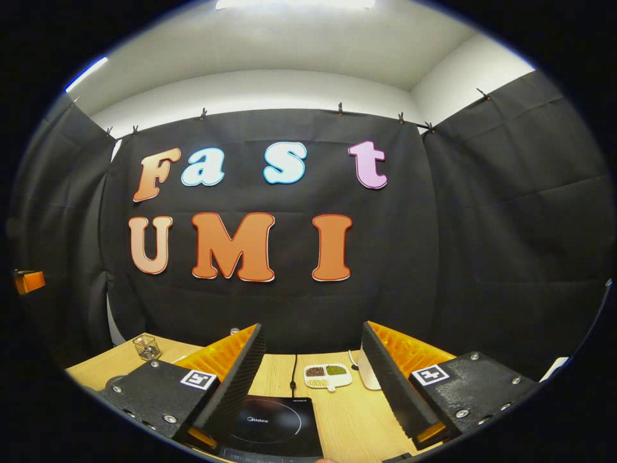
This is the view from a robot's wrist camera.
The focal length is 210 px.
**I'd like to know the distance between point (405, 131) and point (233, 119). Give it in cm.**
About 98.6 centimeters

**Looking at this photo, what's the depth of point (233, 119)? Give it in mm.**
About 890 millimeters

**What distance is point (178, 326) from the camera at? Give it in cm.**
About 73.9 centimeters

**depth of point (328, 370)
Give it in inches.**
About 22.1 inches

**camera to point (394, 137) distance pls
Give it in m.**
About 0.974 meters

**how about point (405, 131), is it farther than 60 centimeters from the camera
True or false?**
True

